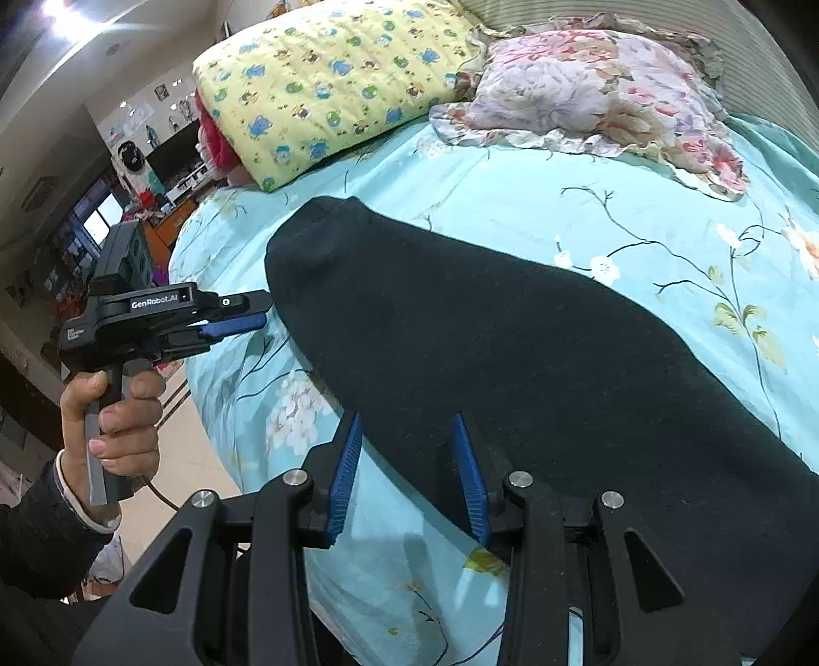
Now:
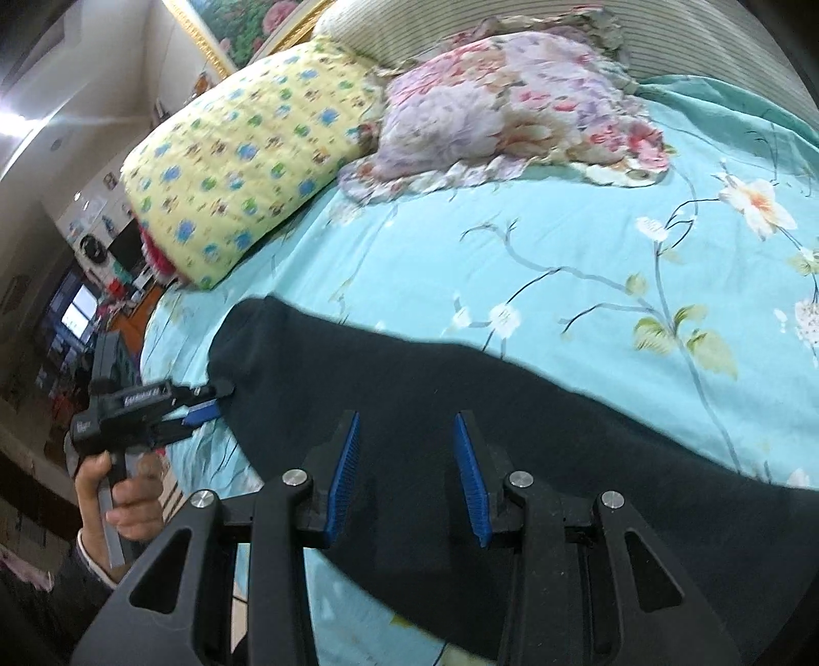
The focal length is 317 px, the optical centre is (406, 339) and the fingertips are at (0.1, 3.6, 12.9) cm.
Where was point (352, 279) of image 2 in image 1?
[441, 204]
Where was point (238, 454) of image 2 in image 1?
[285, 356]
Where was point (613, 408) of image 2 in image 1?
[704, 365]
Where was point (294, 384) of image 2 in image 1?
[381, 283]
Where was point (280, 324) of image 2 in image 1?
[364, 224]
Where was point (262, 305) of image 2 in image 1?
[343, 204]
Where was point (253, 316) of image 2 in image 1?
[331, 213]
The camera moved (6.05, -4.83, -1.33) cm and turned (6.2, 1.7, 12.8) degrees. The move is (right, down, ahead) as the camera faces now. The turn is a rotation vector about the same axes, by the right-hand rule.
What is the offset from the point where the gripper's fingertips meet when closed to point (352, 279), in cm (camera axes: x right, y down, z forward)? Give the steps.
Match in image 1: (441, 204)
Lens distortion: small
Corrected for the turn = (441, 204) rotated by (-6.2, -1.7, -12.8) degrees = (405, 240)
Parallax in x = 405 - 352 = 53 px
Pixels from centre = 405 - 406 = -1 px
Depth = (focal length * move right - pixels from centre * move ahead) / parallax = (317 * 6.05 - (-1) * (-1.33)) / 53 = (1917.85 - 1.33) / 53 = 1916.52 / 53 = 36.2 cm
Right of the camera: about -6.3 cm
Down from the camera: about -7.0 cm
From the fingertips = (right, down, depth) - fingertips = (-6.3, -7.0, 36.2) - (0.1, 3.6, 12.9) = (-6.4, -10.6, 23.3) cm
Between the fingers? no
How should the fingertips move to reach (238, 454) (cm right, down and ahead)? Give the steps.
Match in image 1: (285, 356)
Lens distortion: too large to triangulate
Estimated depth: about 26.5 cm
Right of the camera: about -16.5 cm
Down from the camera: about 11.4 cm
From the fingertips = (right, down, depth) - fingertips = (-16.5, 11.4, 26.5) - (0.1, 3.6, 12.9) = (-16.6, 7.8, 13.6) cm
Between the fingers? no
